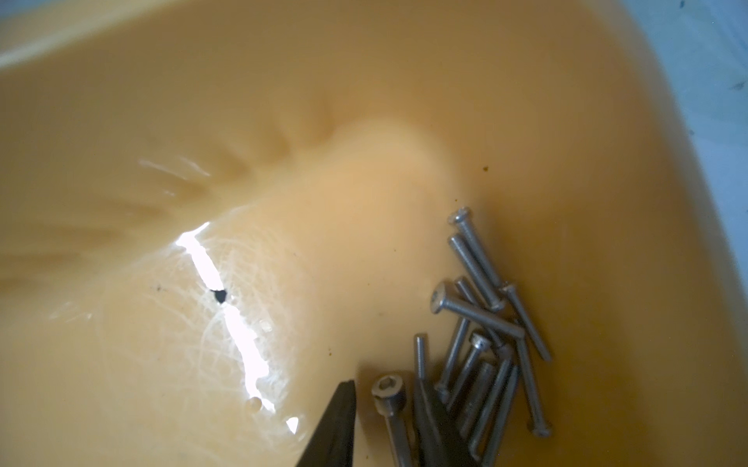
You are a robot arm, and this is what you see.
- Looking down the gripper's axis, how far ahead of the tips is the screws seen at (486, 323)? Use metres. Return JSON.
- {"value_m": 0.017}
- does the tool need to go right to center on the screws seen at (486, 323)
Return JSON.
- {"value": true}
